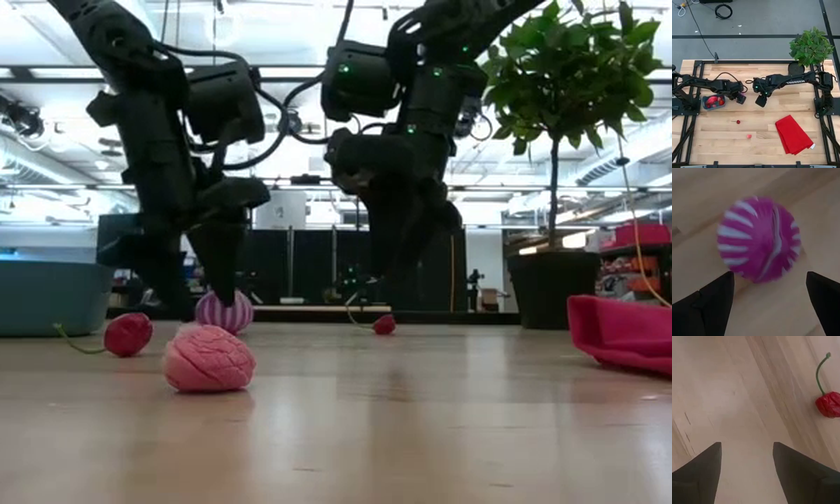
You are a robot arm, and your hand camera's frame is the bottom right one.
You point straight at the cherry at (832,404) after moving 7.5 cm to the right and 2.3 cm up.
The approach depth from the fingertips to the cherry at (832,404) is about 3.3 cm.
